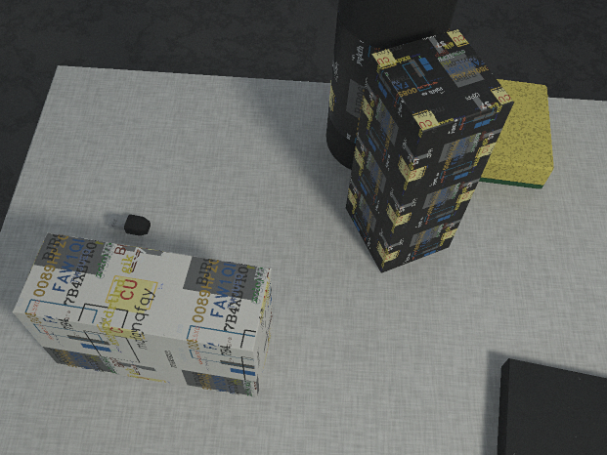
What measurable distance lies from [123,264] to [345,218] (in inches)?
8.52

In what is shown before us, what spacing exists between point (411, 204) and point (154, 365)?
0.217 meters

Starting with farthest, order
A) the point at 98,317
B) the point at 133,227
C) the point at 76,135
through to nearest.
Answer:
the point at 76,135 → the point at 133,227 → the point at 98,317

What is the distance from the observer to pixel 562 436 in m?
0.467

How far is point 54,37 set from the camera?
180.9 centimetres

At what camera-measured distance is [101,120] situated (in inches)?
24.88

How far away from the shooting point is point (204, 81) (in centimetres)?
66.3

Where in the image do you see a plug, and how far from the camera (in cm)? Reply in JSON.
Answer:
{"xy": [129, 224], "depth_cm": 55.9}

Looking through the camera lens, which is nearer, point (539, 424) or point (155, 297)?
point (155, 297)

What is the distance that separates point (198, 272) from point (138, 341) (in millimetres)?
59

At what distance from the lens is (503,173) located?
592 mm

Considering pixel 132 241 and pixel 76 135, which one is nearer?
pixel 132 241

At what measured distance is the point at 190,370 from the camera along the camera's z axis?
46.4 centimetres

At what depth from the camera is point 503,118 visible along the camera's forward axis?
42.1 centimetres

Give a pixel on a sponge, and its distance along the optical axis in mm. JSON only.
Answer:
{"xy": [523, 140], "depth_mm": 594}

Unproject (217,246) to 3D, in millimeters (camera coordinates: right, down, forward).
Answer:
(-74, 16, 564)

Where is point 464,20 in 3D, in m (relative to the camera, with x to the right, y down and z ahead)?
(0.476, -0.613, 1.903)

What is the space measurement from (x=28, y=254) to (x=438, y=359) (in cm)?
35.1

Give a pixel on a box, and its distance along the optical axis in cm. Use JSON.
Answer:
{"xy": [150, 313], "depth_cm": 42.1}

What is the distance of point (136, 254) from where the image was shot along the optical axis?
443 millimetres
